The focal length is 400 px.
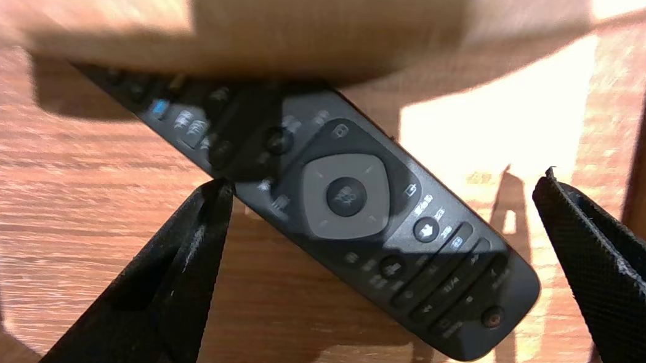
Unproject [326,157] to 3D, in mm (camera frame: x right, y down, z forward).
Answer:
(1, -8, 133)

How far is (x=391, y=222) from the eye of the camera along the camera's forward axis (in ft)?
0.442

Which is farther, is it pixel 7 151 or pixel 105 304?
pixel 7 151

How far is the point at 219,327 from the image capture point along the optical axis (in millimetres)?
166

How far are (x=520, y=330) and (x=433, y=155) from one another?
8.2 cm

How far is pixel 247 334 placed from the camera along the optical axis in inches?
6.53

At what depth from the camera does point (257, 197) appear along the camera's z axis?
0.138m

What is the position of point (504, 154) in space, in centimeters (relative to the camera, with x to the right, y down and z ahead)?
(6.7, -1.0, 14.3)

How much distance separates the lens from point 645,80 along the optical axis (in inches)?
5.25

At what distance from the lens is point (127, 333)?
0.064 meters

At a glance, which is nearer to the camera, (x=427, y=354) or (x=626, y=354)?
(x=626, y=354)

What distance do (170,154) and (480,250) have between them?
0.118m

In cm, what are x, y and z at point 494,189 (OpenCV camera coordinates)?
(6.4, 0.3, 14.6)

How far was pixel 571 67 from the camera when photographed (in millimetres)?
136

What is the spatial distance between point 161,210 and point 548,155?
148 mm

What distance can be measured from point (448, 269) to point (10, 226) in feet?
0.564

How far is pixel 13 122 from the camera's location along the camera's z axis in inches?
6.08

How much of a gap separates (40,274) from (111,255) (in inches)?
1.28

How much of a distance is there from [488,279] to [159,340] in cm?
11.0

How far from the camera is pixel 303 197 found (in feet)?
0.445

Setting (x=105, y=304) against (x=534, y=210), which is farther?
(x=534, y=210)
